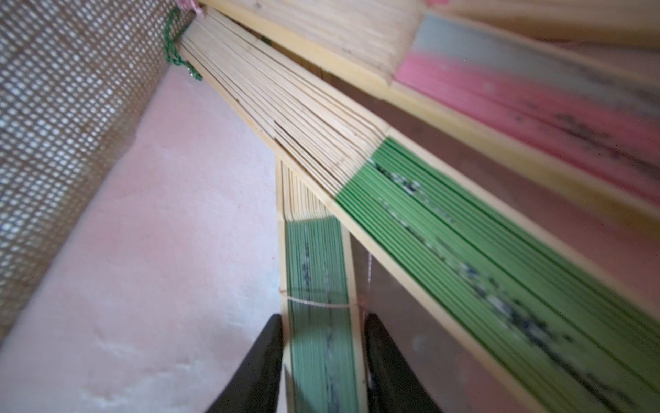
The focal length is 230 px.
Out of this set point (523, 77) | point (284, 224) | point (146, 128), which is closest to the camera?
point (523, 77)

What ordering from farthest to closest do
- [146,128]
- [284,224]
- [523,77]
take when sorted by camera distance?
[146,128], [284,224], [523,77]

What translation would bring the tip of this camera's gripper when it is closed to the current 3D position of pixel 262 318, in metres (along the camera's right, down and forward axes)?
(-0.026, -0.003, 0.003)

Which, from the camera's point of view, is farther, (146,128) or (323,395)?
(146,128)

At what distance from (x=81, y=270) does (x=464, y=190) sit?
15.1cm

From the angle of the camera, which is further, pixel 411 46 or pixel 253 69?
pixel 253 69

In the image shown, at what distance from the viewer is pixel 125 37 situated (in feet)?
0.32

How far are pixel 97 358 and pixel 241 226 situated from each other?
0.07 meters

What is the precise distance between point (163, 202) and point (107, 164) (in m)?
0.03

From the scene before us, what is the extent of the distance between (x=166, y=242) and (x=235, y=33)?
0.310 feet

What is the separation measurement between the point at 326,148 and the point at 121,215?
3.87 inches

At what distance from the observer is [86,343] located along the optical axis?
0.09 metres

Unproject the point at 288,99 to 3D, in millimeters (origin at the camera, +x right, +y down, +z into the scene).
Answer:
(-14, -37, 92)

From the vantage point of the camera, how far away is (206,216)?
0.11 m

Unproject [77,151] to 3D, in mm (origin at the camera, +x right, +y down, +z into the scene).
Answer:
(-101, -18, 94)

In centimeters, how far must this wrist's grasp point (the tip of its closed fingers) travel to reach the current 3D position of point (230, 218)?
6.2

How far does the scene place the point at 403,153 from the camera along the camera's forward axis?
7.6 centimetres

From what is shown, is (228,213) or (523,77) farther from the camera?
(228,213)

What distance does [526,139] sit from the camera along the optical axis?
62 millimetres

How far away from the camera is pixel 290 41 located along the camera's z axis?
9.2cm

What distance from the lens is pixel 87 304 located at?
0.10 meters

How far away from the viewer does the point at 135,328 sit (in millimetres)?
94

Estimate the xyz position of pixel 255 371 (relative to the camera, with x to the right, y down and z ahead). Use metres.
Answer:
(-0.019, 0.046, 0.066)

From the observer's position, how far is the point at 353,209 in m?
0.08

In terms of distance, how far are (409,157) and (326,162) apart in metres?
0.03

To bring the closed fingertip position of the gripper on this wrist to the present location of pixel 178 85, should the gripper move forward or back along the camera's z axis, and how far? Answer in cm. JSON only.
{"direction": "forward", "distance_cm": 2.5}

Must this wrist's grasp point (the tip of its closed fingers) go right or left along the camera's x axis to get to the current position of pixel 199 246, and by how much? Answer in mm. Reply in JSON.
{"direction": "left", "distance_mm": 56}
